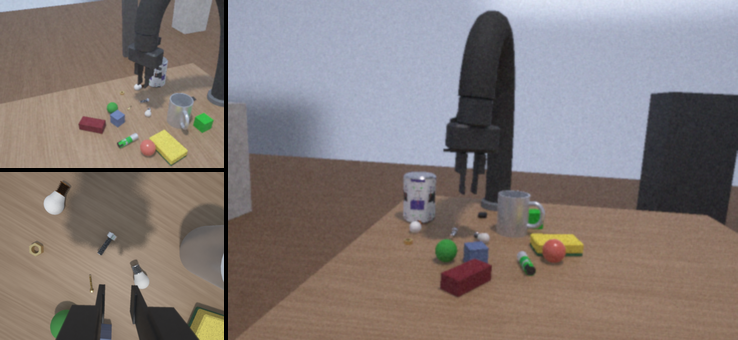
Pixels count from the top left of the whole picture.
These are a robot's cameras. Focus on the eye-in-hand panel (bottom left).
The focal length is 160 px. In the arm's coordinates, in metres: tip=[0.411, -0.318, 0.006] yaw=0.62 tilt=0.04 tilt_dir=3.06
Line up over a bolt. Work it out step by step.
Bolt: pixel (107, 242)
Going straight down, the gripper lands at: (116, 268)
Error right in the picture ≈ -0.013 m
Error up in the picture ≈ 0.037 m
Picture right, in the arm's axes = (cos(yaw), sin(yaw)) = (cos(0.62), sin(0.62)) = (0.814, 0.581)
Picture up, in the arm's axes = (-sin(yaw), cos(yaw)) = (-0.581, 0.814)
Move = error right · picture right + error up · picture up = -0.013 · (0.814, 0.581) + 0.037 · (-0.581, 0.814) = (-0.032, 0.023) m
Target = tip + move = (0.411, -0.318) + (-0.032, 0.023) = (0.379, -0.295) m
Length of the move = √((-0.032)² + 0.023²) = 0.039 m
Lined up to begin with (within 0.02 m)? 0.039 ≥ 0.02, so no
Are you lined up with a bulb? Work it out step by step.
Bulb: pixel (140, 277)
Going straight down, the gripper lands at: (116, 268)
Error right in the picture ≈ 0.032 m
Error up in the picture ≈ -0.007 m
Picture right, in the arm's axes = (cos(yaw), sin(yaw)) = (cos(0.62), sin(0.62)) = (0.814, 0.581)
Picture up, in the arm's axes = (-sin(yaw), cos(yaw)) = (-0.581, 0.814)
Move = error right · picture right + error up · picture up = 0.032 · (0.814, 0.581) + (-0.007) · (-0.581, 0.814) = (0.030, 0.013) m
Target = tip + move = (0.411, -0.318) + (0.030, 0.013) = (0.441, -0.305) m
Length of the move = √(0.030² + 0.013²) = 0.033 m
Lined up (within 0.02 m)? 0.033 ≥ 0.02, so no
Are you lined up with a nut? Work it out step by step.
Nut: pixel (33, 250)
Going straight down, the gripper lands at: (116, 268)
Error right in the picture ≈ -0.117 m
Error up in the picture ≈ 0.022 m
Picture right, in the arm's axes = (cos(yaw), sin(yaw)) = (cos(0.62), sin(0.62)) = (0.814, 0.581)
Picture up, in the arm's axes = (-sin(yaw), cos(yaw)) = (-0.581, 0.814)
Move = error right · picture right + error up · picture up = -0.117 · (0.814, 0.581) + 0.022 · (-0.581, 0.814) = (-0.108, -0.050) m
Target = tip + move = (0.411, -0.318) + (-0.108, -0.050) = (0.303, -0.368) m
Length of the move = √((-0.108)² + (-0.050)²) = 0.119 m
Lined up (within 0.02 m)? 0.119 ≥ 0.02, so no
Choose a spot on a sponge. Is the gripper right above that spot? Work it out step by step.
Sponge: pixel (207, 324)
Going straight down, the gripper lands at: (116, 268)
Error right in the picture ≈ 0.125 m
Error up in the picture ≈ -0.066 m
Picture right, in the arm's axes = (cos(yaw), sin(yaw)) = (cos(0.62), sin(0.62)) = (0.814, 0.581)
Picture up, in the arm's axes = (-sin(yaw), cos(yaw)) = (-0.581, 0.814)
Move = error right · picture right + error up · picture up = 0.125 · (0.814, 0.581) + (-0.066) · (-0.581, 0.814) = (0.140, 0.019) m
Target = tip + move = (0.411, -0.318) + (0.140, 0.019) = (0.551, -0.299) m
Length of the move = √(0.140² + 0.019²) = 0.141 m
Lined up (within 0.02 m)? 0.141 ≥ 0.02, so no
